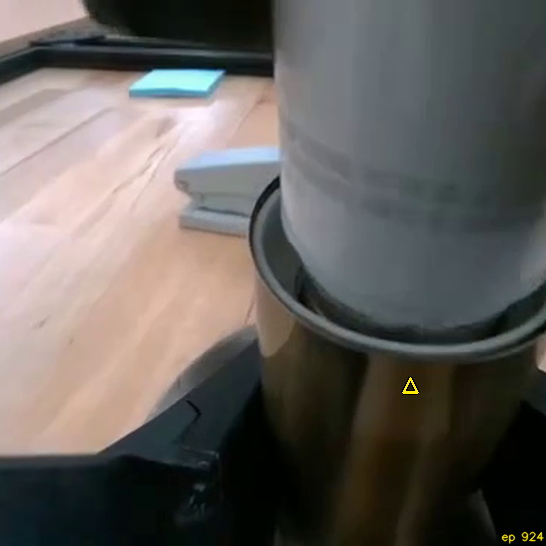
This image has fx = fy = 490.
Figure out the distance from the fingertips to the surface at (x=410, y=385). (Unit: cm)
5 cm

